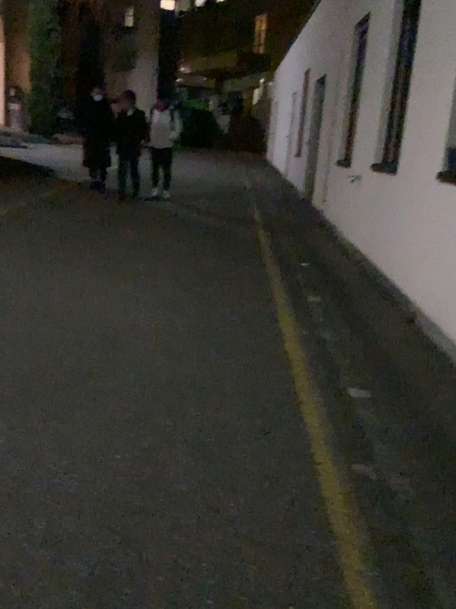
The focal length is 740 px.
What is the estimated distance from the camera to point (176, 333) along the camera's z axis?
15.8ft

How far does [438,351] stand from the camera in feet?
15.6

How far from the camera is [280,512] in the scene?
9.04 ft

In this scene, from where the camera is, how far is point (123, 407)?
359cm

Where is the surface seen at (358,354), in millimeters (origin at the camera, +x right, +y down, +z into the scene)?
(814, 315, 4648)

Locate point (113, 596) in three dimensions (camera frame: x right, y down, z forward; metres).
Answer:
(-0.34, 0.86, 2.17)

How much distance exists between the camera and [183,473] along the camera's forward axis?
298cm

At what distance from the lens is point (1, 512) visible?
2.55 m

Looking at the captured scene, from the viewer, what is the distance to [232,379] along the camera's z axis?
412 centimetres

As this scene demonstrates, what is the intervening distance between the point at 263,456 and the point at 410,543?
807 mm

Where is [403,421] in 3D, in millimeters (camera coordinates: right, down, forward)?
(866, 576, 3656)

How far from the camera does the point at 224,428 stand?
11.4 feet

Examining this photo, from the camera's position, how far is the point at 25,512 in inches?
101
